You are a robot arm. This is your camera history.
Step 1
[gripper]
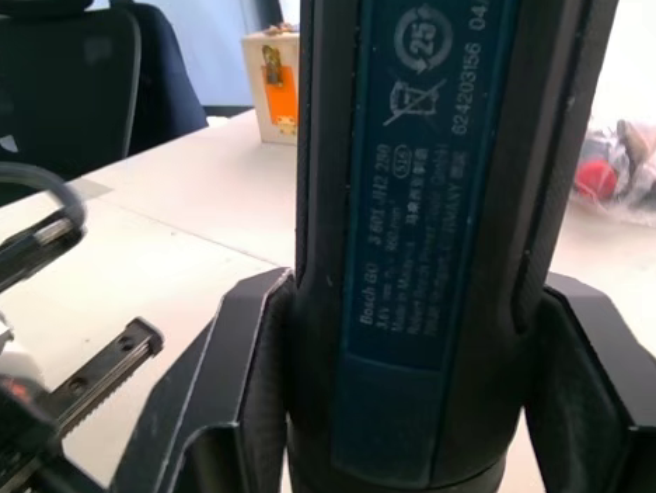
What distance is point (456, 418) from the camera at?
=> 7.4 cm
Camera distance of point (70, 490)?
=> 14.1 cm
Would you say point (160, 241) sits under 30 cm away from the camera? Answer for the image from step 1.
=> no
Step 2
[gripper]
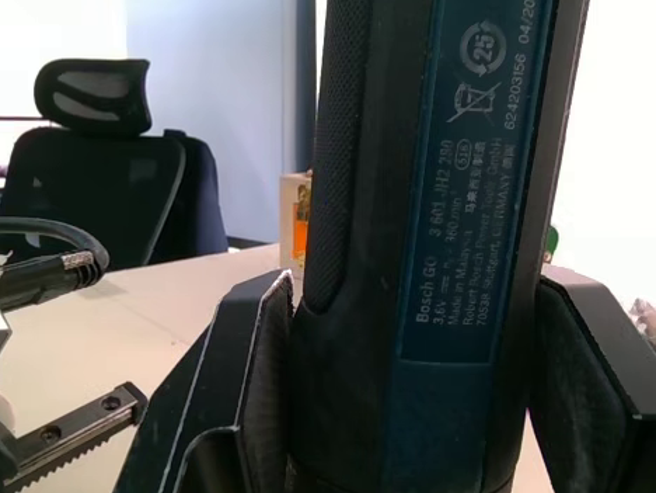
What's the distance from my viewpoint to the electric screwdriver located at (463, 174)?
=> 6.8 cm
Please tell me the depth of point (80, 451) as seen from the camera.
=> 15.5 cm
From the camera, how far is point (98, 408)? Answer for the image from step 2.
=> 16.4 cm
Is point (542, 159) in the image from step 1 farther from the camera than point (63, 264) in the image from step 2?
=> no
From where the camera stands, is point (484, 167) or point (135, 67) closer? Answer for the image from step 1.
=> point (484, 167)
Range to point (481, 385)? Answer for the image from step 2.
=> 7.5 cm
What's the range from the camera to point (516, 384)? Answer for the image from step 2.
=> 7.7 cm
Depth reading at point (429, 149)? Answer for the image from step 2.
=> 6.8 cm
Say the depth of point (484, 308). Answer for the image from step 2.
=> 7.2 cm
